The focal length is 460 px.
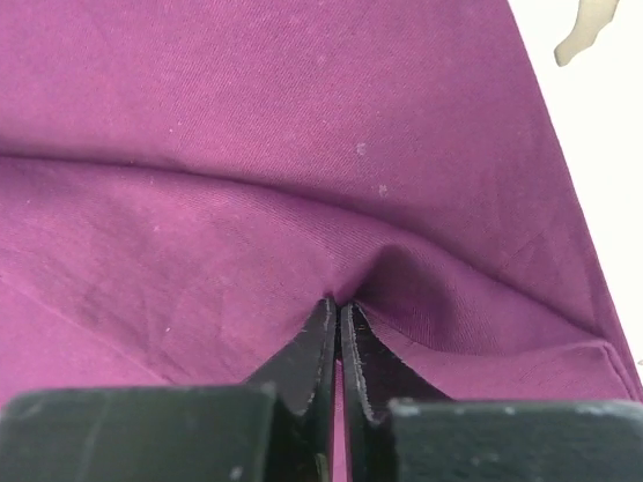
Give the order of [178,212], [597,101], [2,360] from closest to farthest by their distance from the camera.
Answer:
[597,101] < [178,212] < [2,360]

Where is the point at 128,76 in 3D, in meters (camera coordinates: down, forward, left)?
(-0.051, 0.145, 0.060)

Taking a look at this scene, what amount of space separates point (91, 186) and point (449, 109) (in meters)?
0.125

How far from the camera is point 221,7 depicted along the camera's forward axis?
0.421 ft

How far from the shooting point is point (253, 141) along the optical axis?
0.141 meters

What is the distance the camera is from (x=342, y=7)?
0.392ft

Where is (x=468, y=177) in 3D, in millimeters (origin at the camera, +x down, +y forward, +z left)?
(-18, 126, -41)

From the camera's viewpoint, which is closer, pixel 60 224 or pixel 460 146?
pixel 460 146

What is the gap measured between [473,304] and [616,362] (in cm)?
4.9

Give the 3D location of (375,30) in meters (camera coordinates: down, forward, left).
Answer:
(-0.055, 0.119, -0.014)

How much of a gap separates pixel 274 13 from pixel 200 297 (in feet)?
0.325

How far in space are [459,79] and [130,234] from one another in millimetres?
123

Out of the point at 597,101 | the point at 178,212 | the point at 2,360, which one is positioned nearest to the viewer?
the point at 597,101

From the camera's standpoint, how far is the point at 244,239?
0.507 feet

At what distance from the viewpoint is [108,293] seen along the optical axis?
176 millimetres

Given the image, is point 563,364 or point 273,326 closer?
point 563,364

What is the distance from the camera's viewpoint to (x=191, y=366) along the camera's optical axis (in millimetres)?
177

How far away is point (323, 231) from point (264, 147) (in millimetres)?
31

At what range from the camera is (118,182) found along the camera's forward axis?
0.161 m

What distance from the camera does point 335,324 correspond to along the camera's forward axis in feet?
0.400

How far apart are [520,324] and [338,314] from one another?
0.196ft

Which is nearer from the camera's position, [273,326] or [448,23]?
[448,23]

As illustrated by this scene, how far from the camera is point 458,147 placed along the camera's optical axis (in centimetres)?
12.4
